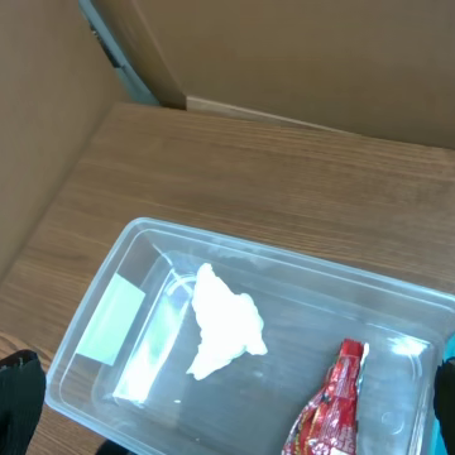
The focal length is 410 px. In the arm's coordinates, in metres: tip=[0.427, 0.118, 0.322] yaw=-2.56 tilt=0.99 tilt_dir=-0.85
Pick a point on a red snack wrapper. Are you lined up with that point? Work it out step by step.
Red snack wrapper: at (322, 431)
Spot straight below the gripper: (311, 437)
Gap right in the image ≈ 0.010 m
Gap up in the image ≈ 0.004 m
Image right, in the arm's axes = (cos(yaw), sin(yaw)) = (cos(-2.56), sin(-2.56)) = (-0.836, -0.549)
Image up, in the arm's axes = (-sin(yaw), cos(yaw)) = (0.549, -0.836)
Move = gap right · image right + gap up · image up = 0.010 · (-0.836, -0.549) + 0.004 · (0.549, -0.836) = (-0.006, -0.009) m
Goal = tip + move = (0.427, 0.118) + (-0.006, -0.009) = (0.421, 0.109) m
Length of the move = √((-0.006)² + (-0.009)²) = 0.011 m
Lined up (within 0.02 m)? 0.011 < 0.02, so yes
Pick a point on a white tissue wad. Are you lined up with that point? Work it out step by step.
White tissue wad: at (228, 316)
Spot straight below the gripper: (311, 437)
Gap right in the image ≈ -0.071 m
Gap up in the image ≈ 0.104 m
Image right, in the arm's axes = (cos(yaw), sin(yaw)) = (cos(-2.56), sin(-2.56)) = (-0.836, -0.549)
Image up, in the arm's axes = (-sin(yaw), cos(yaw)) = (0.549, -0.836)
Move = gap right · image right + gap up · image up = -0.071 · (-0.836, -0.549) + 0.104 · (0.549, -0.836) = (0.116, -0.048) m
Goal = tip + move = (0.427, 0.118) + (0.116, -0.048) = (0.543, 0.070) m
Length of the move = √(0.116² + (-0.048)²) = 0.126 m
Lined up (within 0.02 m)? 0.126 ≥ 0.02, so no
